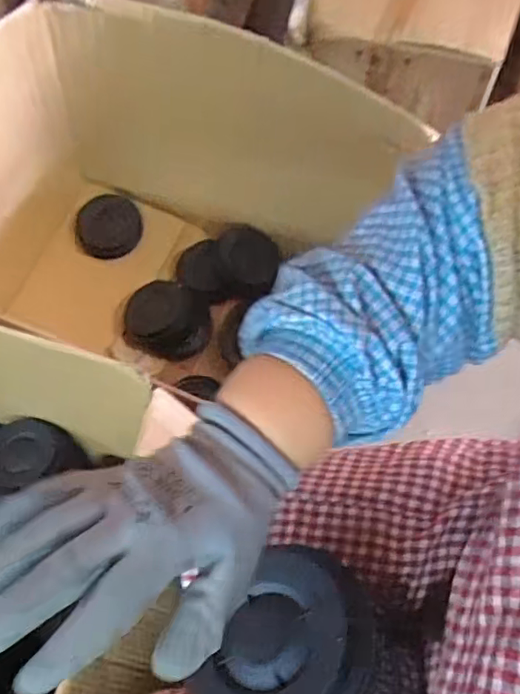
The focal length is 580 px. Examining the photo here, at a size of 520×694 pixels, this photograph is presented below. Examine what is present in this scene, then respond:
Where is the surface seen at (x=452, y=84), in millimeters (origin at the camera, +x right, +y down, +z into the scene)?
(393, -507, 1480)

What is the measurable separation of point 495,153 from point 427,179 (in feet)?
0.109

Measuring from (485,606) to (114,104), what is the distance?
1.055m

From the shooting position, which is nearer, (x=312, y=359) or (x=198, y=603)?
(x=198, y=603)

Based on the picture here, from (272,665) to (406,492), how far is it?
174 mm

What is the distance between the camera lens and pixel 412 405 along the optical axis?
12.35 inches

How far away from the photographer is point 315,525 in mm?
410

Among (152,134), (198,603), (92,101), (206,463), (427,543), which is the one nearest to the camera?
(198,603)

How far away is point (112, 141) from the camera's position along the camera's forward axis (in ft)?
3.951

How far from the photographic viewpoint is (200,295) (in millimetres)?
1060

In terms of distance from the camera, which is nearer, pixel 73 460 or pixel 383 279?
pixel 383 279

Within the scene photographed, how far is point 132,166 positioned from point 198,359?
463 mm

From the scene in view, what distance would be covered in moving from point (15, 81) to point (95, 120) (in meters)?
0.163

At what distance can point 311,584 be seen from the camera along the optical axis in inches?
12.42

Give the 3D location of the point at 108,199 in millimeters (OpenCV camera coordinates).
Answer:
(-292, -249, 1167)

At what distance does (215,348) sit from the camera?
1054mm

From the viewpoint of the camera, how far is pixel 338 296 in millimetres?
309

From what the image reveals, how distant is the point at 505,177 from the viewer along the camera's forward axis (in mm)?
314

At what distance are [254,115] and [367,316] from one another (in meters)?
1.014

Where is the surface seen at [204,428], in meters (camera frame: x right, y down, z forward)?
(-0.030, 0.045, 0.294)

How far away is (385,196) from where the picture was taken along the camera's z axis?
3.112 ft

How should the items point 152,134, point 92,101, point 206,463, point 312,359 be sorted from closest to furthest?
point 206,463 < point 312,359 < point 92,101 < point 152,134
